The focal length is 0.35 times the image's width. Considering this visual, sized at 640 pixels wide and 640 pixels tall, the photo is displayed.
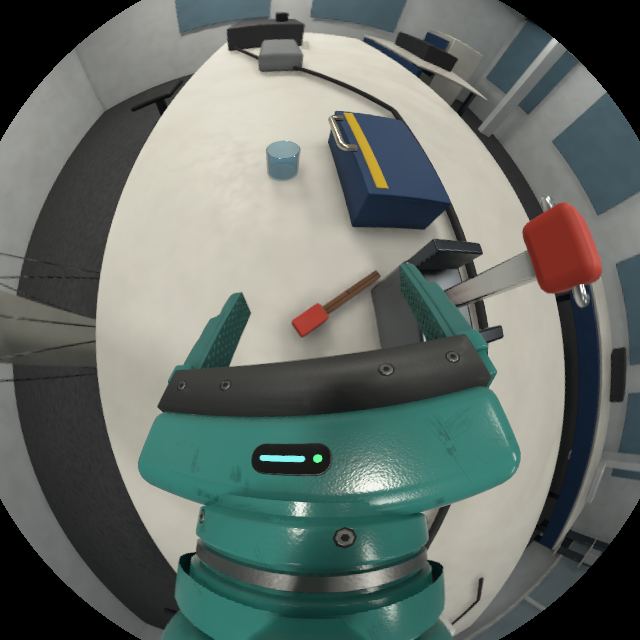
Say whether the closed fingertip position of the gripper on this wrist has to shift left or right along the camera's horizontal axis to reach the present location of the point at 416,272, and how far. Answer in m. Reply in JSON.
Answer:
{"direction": "right", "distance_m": 0.059}

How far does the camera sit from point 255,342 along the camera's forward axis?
30.9cm

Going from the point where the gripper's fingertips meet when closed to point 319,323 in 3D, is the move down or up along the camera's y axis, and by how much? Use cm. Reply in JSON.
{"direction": "down", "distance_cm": 2.6}

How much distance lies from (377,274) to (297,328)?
15.6 cm

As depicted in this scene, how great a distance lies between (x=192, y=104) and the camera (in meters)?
0.390

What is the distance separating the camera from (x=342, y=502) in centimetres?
3.3

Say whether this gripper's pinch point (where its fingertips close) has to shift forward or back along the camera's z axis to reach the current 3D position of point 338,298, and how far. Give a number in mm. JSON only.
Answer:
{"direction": "forward", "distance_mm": 174}

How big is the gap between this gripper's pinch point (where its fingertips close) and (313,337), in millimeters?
178

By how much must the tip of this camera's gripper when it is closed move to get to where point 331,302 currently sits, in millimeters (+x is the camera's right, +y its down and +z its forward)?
(17, -4, 171)

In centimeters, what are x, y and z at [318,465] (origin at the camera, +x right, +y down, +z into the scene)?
(0.0, 3.1, 4.0)

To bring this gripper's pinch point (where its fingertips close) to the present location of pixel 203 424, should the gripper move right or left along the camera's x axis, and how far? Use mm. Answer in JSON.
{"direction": "left", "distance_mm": 34}

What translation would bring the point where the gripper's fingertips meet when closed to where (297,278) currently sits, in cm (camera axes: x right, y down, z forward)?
(-3.5, -4.2, 18.3)

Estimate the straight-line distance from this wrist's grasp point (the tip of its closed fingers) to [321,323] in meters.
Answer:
0.154

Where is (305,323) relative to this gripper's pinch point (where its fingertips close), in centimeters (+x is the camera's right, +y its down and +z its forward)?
(-1.9, 2.6, 14.1)

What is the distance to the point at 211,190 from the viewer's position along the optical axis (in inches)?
13.42

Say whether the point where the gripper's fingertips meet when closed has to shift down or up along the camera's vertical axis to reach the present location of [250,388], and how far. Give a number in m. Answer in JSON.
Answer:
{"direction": "down", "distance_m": 0.042}

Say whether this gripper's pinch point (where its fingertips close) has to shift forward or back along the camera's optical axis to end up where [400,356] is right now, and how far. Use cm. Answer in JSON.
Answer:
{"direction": "back", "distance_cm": 9.0}

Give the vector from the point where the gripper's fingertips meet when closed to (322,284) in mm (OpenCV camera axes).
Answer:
(4, -33, 187)
